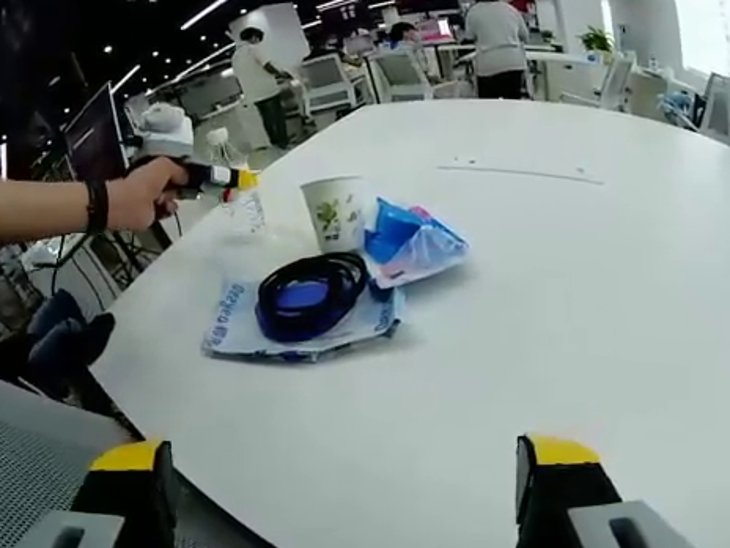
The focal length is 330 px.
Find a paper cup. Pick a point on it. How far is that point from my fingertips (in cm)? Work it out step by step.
Where the fingertips would meet: at (367, 438), depth ~ 12.8 cm
Paper cup: at (337, 199), depth ~ 33.5 cm
Ahead = object depth - fingertip depth = 33.5 - 12.8 = 20.7 cm
Right of the fingertips ~ -1.4 cm
Down from the fingertips ~ -16.2 cm
Straight-line distance = sqrt(ahead**2 + right**2 + down**2) = sqrt(20.7**2 + (-1.4)**2 + (-16.2)**2) = 26.3 cm
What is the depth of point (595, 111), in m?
0.633
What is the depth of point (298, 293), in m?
0.346
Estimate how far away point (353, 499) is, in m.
0.193
